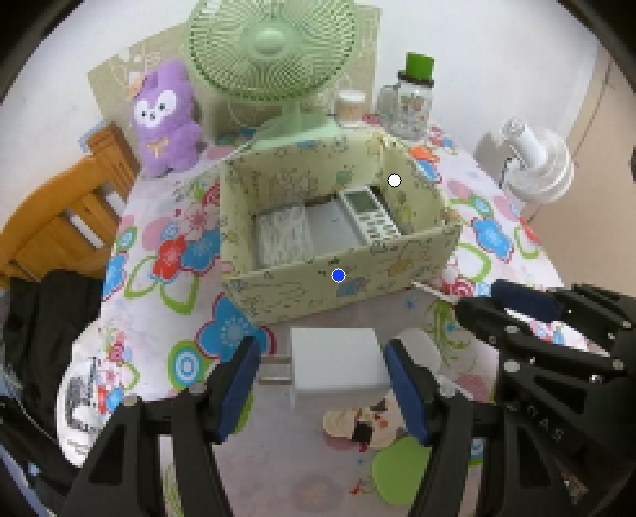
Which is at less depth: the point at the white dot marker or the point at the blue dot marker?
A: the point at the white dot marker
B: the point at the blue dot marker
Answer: B: the point at the blue dot marker
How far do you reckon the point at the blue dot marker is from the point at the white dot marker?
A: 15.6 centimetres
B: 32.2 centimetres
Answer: A: 15.6 centimetres
